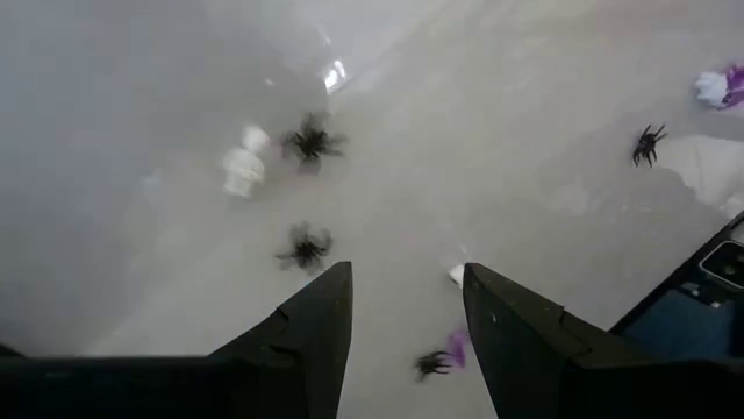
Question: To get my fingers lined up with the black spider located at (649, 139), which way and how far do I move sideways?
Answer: 20.4 centimetres to the right.

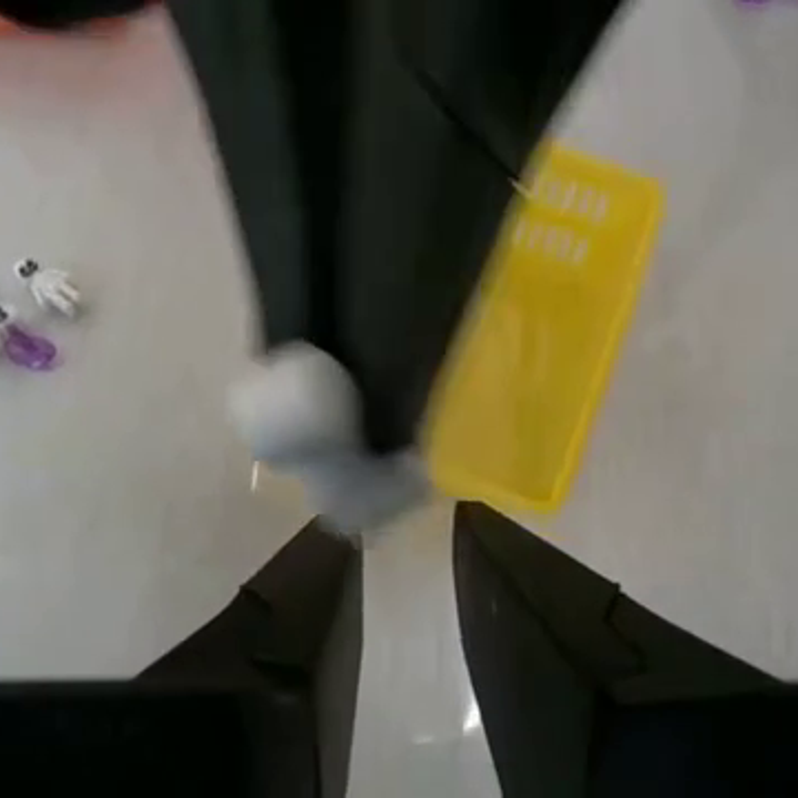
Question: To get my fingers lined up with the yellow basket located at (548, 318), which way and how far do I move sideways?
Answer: 7.9 centimetres to the right.

